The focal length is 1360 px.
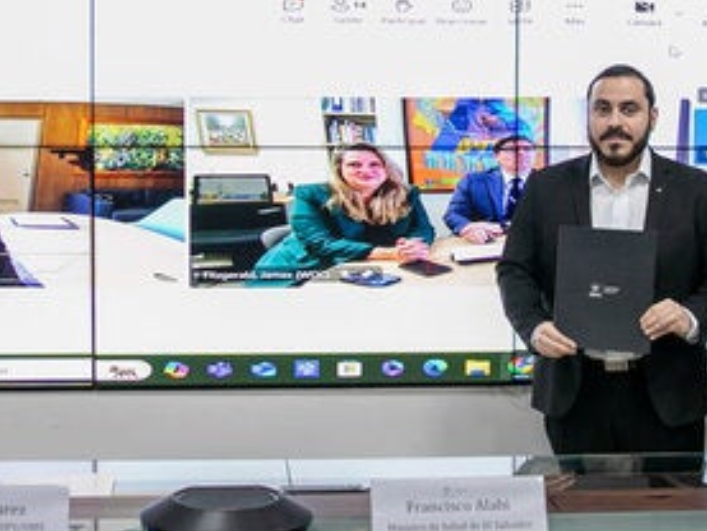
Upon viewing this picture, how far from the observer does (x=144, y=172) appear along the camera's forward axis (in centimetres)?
389

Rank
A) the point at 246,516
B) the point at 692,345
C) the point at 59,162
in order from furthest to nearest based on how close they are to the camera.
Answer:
the point at 59,162
the point at 692,345
the point at 246,516

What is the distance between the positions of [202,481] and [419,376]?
193 centimetres

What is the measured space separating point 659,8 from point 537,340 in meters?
1.45

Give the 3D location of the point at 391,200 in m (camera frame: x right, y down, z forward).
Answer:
(0.11, -0.19, 3.92)

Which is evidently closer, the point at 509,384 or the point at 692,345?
the point at 692,345

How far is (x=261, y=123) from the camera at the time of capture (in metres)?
3.90

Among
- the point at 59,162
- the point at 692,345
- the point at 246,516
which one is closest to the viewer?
the point at 246,516

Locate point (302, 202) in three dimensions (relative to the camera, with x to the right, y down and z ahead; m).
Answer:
(-0.15, -0.18, 3.91)

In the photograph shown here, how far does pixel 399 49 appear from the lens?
154 inches

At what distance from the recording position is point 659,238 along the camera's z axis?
3.13 m

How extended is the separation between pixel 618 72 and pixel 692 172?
31 centimetres

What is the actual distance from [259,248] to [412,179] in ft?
1.59

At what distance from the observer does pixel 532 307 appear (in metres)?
3.08

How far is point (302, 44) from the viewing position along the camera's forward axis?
3.90 m

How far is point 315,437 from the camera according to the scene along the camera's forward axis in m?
4.00

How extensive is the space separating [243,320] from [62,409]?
0.59 m

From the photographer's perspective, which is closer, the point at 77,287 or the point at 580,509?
the point at 580,509

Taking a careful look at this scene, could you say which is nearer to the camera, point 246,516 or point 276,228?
point 246,516

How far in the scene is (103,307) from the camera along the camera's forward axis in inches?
154

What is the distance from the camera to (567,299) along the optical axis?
2.85 m

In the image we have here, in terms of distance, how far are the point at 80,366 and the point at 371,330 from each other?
84 centimetres

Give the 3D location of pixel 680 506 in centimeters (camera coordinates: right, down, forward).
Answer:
(47, 35, 197)
